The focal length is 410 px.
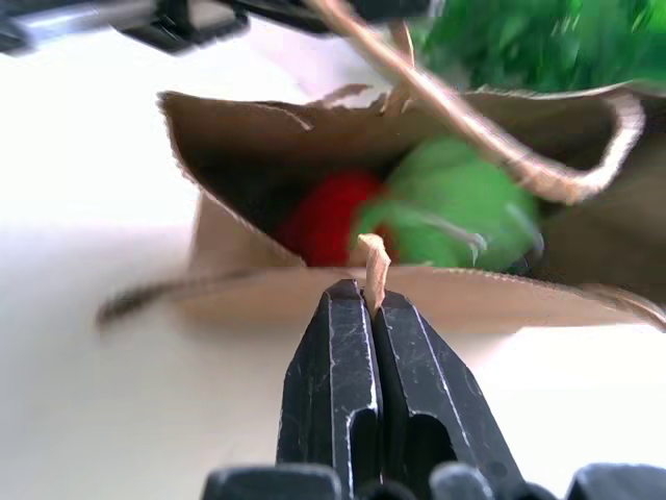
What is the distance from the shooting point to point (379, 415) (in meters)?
0.059

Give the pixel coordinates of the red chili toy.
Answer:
(331, 218)

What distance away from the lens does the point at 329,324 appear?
0.072 meters

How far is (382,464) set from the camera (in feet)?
0.202

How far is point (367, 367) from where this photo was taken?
64mm

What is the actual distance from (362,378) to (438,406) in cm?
1.2

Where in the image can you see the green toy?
(450, 203)

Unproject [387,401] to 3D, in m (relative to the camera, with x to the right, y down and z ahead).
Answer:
(0.009, 0.023, 0.062)

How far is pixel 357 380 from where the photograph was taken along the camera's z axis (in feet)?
0.201

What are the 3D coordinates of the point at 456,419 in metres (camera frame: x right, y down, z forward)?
(0.018, 0.024, 0.057)

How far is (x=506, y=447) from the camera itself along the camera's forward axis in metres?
0.056

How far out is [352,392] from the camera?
59 mm

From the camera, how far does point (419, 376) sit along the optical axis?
0.062 meters

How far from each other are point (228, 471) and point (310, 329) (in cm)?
3.1
